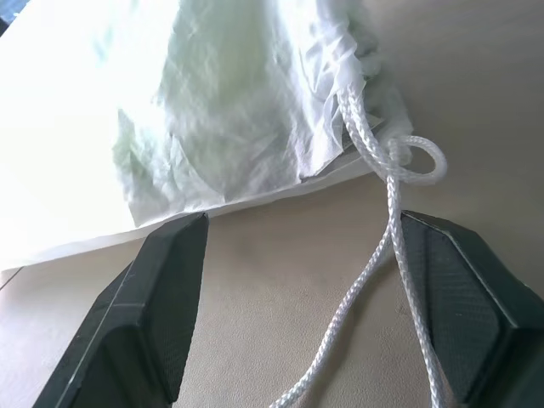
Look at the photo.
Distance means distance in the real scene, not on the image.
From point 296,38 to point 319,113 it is 2.3 cm.
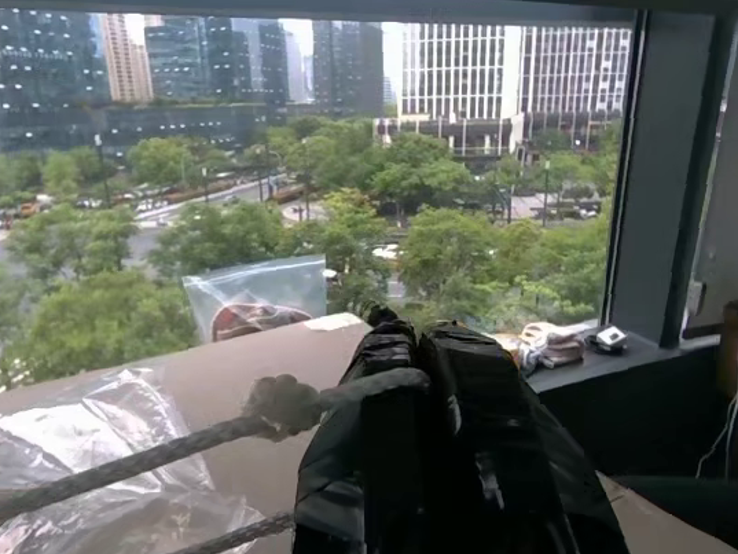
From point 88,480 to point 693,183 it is 140.0 cm.
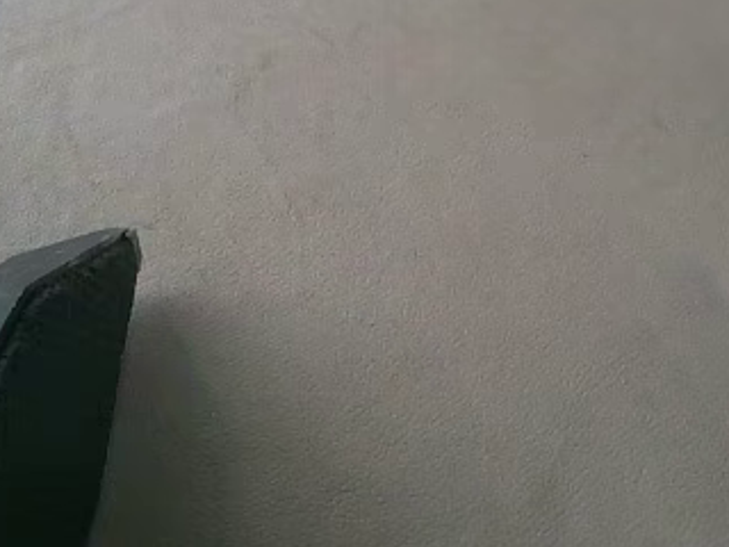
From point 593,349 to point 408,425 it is 2.6 cm.
